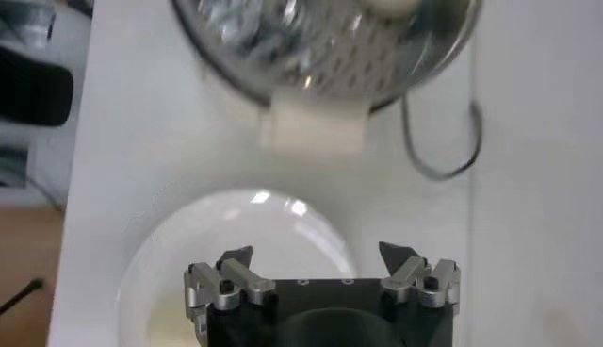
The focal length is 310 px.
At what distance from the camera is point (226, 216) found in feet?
1.358

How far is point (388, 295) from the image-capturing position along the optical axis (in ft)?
0.504

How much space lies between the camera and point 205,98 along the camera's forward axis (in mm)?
433

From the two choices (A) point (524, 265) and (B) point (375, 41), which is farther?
(A) point (524, 265)

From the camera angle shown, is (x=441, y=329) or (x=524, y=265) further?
(x=524, y=265)

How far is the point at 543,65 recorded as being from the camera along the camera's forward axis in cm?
57.8

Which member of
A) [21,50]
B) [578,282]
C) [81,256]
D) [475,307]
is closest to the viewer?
[81,256]

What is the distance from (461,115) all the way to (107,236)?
0.567m

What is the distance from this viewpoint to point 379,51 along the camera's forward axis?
1.109ft

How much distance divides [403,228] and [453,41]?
0.292 meters

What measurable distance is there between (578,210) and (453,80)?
0.342 meters

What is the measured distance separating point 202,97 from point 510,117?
1.727 ft

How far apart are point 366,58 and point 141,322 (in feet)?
1.349

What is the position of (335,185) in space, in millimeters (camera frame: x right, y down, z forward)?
(48, 9, 470)

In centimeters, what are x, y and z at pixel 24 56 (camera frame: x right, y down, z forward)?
(-68.8, -30.2, 75.7)

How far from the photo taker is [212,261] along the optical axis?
40.9 centimetres

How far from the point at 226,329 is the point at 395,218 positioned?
0.399m

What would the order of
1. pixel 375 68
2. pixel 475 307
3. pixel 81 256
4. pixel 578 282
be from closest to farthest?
pixel 375 68 < pixel 81 256 < pixel 475 307 < pixel 578 282

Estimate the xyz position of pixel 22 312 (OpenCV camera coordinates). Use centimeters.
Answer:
(-87.2, 41.2, 95.3)

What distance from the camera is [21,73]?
2.395 feet

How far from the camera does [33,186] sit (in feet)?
2.627

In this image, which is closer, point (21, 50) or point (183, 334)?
point (183, 334)

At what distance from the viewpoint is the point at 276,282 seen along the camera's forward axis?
163 mm
